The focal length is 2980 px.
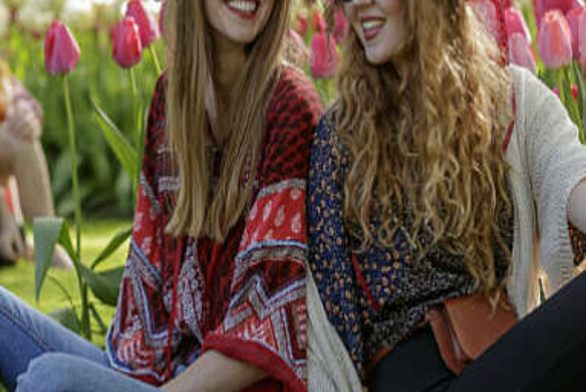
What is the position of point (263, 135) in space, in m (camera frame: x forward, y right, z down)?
(6.27, -0.06, -0.13)

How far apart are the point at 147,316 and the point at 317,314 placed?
0.57m

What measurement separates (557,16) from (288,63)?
1.00 m

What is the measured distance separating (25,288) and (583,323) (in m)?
6.49

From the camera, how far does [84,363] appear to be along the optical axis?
590 centimetres

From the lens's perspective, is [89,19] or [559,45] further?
[89,19]

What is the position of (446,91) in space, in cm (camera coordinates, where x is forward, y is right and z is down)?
(606, 31, -21)

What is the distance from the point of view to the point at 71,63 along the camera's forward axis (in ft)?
26.6

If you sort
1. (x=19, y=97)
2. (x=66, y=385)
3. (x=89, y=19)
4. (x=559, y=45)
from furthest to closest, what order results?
(x=89, y=19) > (x=19, y=97) > (x=559, y=45) > (x=66, y=385)

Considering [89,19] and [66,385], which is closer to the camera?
[66,385]

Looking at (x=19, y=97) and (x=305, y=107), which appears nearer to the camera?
(x=305, y=107)

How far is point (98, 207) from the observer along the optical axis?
1578 cm

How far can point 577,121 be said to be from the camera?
775 centimetres

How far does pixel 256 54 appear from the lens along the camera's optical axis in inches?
251

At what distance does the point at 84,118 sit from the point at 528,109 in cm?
958

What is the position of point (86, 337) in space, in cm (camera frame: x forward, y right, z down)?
(818, -57, 39)

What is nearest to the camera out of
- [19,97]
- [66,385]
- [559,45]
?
[66,385]

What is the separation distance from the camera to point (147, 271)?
6.59m

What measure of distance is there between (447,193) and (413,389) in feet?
1.41

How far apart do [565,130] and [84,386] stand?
1.12 meters

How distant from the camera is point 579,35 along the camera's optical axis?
23.8ft

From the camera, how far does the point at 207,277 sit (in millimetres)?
6405

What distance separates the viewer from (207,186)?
6.30 m
